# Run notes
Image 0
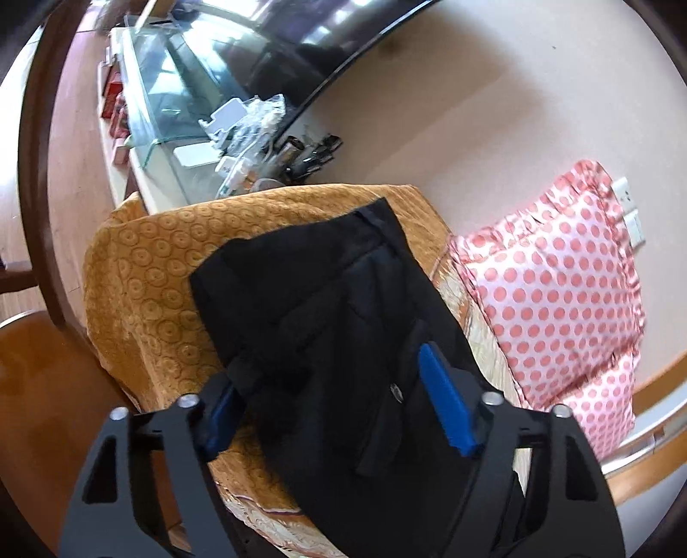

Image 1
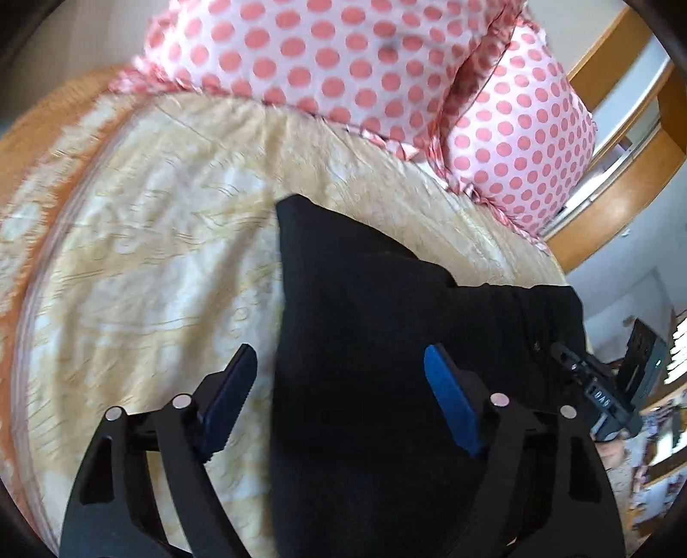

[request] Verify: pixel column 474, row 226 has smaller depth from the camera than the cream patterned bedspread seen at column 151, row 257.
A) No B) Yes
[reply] A
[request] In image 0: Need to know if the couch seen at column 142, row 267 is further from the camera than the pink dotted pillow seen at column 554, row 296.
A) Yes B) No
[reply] B
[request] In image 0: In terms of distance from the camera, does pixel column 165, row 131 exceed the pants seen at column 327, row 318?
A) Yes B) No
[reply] A
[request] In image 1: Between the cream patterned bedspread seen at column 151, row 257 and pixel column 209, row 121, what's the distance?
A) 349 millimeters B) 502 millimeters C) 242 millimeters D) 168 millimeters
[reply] D
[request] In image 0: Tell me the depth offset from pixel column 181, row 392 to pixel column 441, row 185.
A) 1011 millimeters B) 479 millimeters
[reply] B
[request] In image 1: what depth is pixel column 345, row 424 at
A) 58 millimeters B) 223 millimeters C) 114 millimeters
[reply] C
